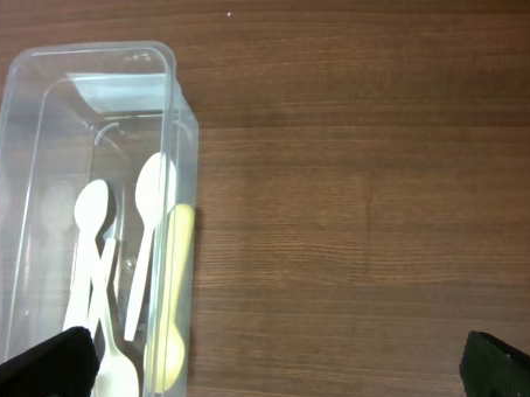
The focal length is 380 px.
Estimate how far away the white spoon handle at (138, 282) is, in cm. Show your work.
True span: about 10.3 cm
Endpoints: (127, 340), (150, 226)
Span in the image = sqrt((150 - 127)^2 + (340 - 226)^2) = 116 px
Distance from the camera = focal length * true span / span in the image = 380 * 10.3 / 116 = 33.7 cm
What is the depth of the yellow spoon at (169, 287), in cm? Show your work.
True span: about 15.3 cm
Endpoints: (162, 391), (175, 207)
Span in the image = sqrt((175 - 162)^2 + (391 - 207)^2) = 184 px
Distance from the camera = focal length * true span / span in the image = 380 * 15.3 / 184 = 31.6 cm
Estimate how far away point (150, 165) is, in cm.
35.4
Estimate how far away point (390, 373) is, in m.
0.31
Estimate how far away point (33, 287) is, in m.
0.35
